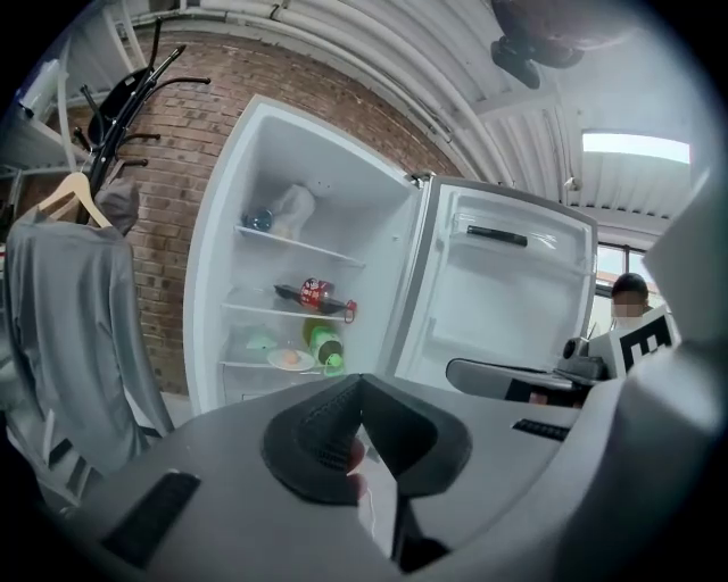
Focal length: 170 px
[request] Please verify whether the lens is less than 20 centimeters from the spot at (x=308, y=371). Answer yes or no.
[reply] no
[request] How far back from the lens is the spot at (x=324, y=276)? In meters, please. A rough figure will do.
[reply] about 0.79 meters
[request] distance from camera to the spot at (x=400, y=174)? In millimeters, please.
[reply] about 406 millimeters
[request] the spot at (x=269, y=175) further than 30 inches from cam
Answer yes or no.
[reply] no
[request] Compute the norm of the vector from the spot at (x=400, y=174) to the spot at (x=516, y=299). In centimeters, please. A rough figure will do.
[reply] about 42 centimeters
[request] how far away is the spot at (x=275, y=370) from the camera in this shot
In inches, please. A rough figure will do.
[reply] about 18 inches
